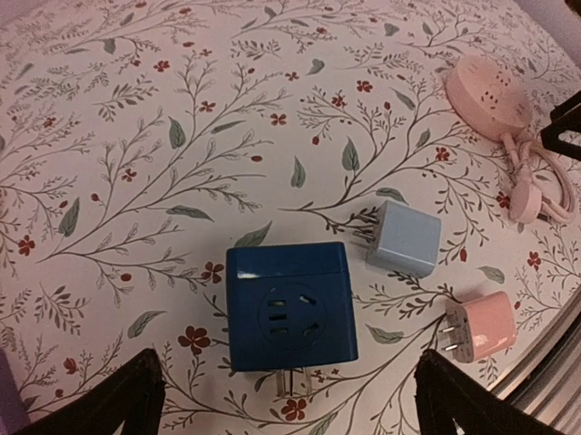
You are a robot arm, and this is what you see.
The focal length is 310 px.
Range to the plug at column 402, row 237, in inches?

7.4

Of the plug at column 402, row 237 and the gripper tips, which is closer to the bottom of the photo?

the gripper tips

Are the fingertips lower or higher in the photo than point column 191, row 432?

higher

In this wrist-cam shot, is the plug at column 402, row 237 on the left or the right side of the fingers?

right

